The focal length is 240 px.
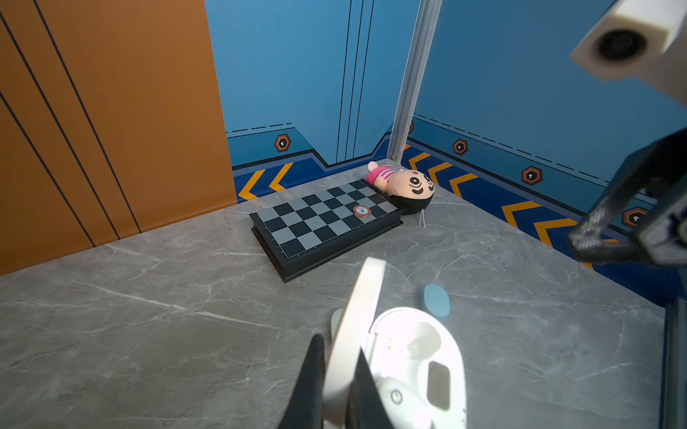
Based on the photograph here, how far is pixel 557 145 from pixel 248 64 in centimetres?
71.3

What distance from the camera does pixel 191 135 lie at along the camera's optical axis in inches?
18.87

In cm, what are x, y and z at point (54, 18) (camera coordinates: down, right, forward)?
(-23.7, -37.0, 31.6)

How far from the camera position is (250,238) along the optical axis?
49.7 cm

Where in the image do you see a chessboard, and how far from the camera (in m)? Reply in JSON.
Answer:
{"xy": [319, 222], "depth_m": 0.496}

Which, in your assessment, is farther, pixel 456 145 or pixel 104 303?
pixel 456 145

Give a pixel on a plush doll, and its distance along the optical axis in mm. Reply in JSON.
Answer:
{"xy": [407, 183], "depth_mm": 564}

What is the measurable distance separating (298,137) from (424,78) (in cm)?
45.5

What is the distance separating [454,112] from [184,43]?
0.69 meters

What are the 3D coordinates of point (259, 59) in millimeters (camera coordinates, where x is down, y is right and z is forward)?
(-290, -155, 495)

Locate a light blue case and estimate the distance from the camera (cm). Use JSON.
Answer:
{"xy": [437, 300], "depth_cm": 38.8}

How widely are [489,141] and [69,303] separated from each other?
93.6cm

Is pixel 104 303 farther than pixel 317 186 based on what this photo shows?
No

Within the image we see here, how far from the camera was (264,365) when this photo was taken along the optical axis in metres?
0.32

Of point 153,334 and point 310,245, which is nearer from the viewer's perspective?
point 153,334

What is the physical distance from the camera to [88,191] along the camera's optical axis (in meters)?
0.42

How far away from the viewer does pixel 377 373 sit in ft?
0.31

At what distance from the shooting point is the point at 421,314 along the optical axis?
118 mm

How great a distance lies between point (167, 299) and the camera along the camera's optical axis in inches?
14.81

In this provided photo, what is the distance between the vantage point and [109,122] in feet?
1.30
